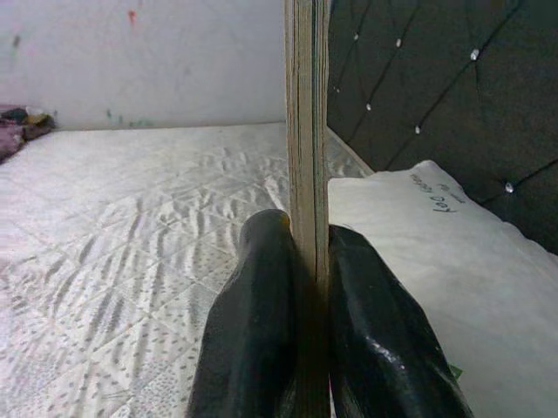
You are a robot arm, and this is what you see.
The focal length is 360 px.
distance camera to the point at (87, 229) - 77.4 cm
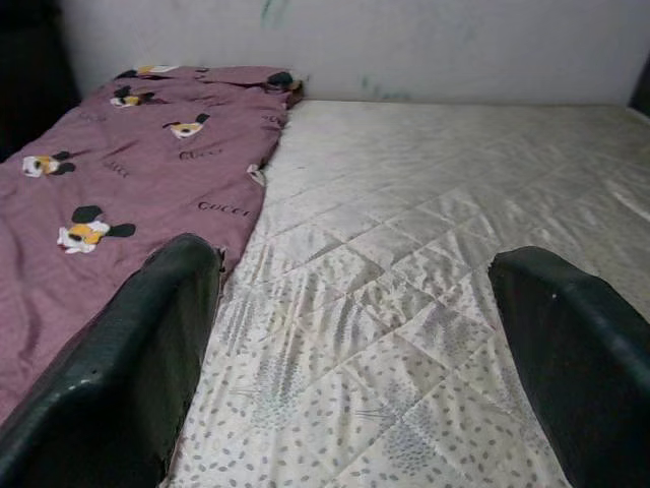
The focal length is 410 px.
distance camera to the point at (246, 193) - 83.5 cm
